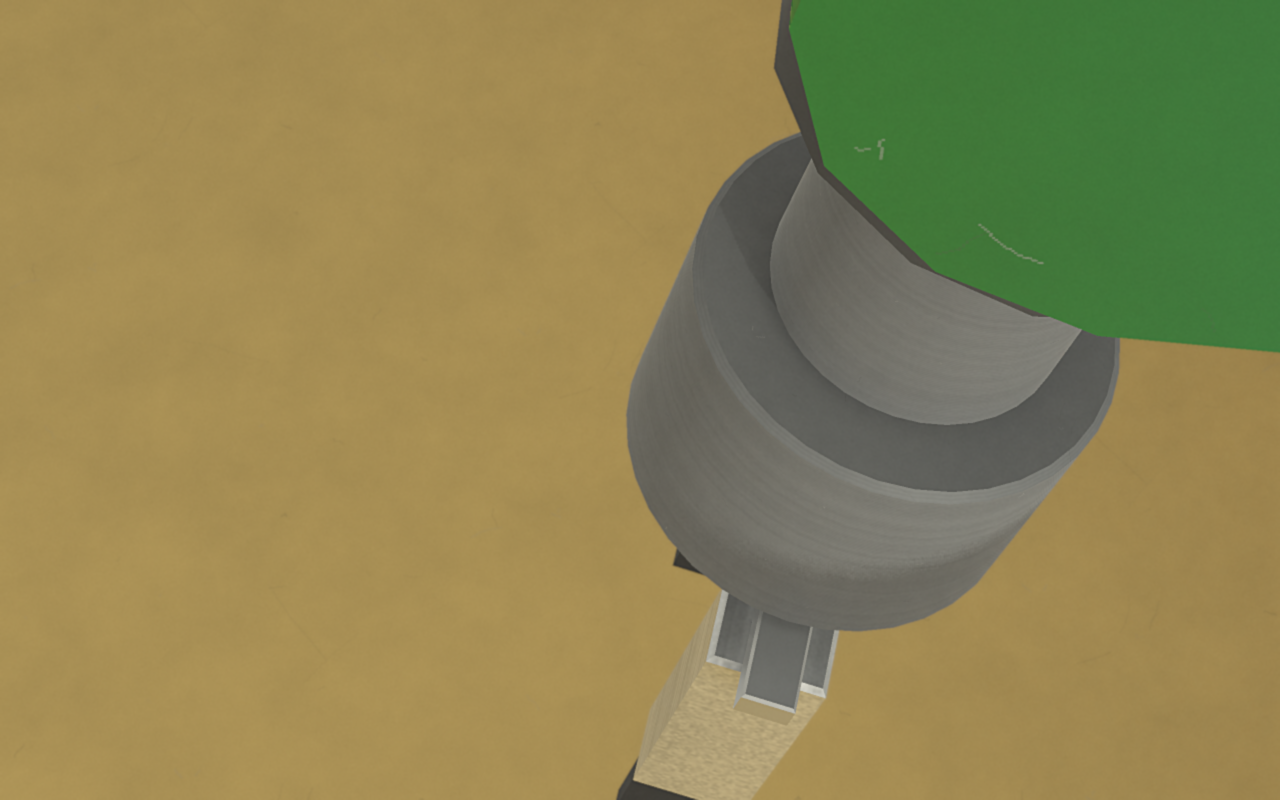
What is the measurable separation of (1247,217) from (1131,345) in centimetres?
139.7

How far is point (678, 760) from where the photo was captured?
438 millimetres

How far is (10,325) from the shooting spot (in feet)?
5.437

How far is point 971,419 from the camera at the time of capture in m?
0.367

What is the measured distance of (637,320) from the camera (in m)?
1.654

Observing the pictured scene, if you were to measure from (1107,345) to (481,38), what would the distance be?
1.443 meters

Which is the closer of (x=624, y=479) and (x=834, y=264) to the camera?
(x=834, y=264)

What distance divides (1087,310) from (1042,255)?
0.46 inches

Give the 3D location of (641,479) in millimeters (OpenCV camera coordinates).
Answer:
(0, 13, 406)

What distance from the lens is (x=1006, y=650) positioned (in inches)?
59.66

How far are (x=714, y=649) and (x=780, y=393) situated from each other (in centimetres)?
5.7

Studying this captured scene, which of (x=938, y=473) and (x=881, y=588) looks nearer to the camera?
(x=938, y=473)

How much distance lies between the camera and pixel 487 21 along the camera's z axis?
180.2 cm

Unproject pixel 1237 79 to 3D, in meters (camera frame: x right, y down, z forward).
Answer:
(0.060, -0.032, 0.249)

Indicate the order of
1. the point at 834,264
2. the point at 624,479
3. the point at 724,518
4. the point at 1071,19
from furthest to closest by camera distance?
the point at 624,479, the point at 724,518, the point at 834,264, the point at 1071,19

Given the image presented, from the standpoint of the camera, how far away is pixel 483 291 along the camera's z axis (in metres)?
1.669

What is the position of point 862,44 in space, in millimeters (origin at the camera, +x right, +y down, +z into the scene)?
(23, -36, 251)

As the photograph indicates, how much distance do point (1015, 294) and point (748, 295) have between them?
0.095m

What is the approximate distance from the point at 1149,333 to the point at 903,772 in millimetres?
1211

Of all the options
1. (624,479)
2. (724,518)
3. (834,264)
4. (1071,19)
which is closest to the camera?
(1071,19)

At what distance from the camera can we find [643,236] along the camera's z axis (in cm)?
169.3

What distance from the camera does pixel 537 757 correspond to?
1479mm

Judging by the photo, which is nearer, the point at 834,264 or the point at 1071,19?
the point at 1071,19
